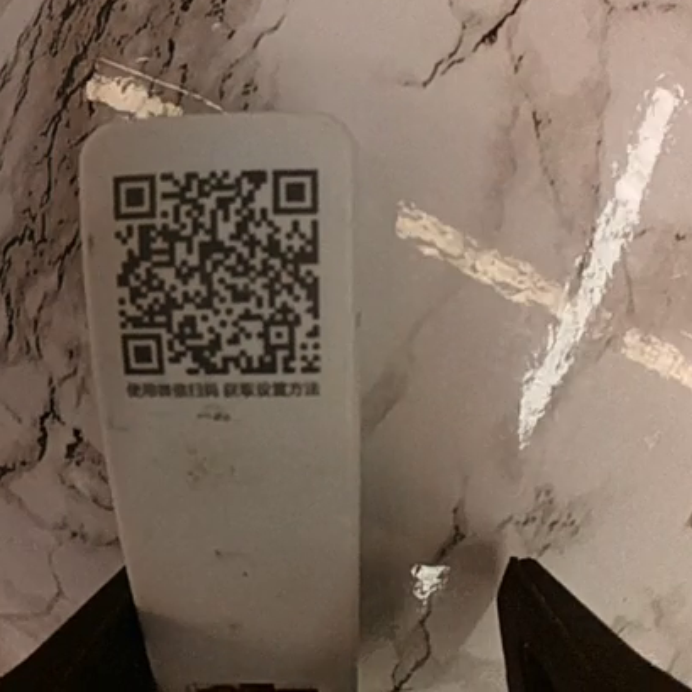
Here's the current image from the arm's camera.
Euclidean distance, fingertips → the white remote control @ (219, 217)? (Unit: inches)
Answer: 3 inches
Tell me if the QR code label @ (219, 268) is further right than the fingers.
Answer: no
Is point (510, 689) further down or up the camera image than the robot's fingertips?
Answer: down
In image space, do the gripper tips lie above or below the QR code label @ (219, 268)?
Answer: below
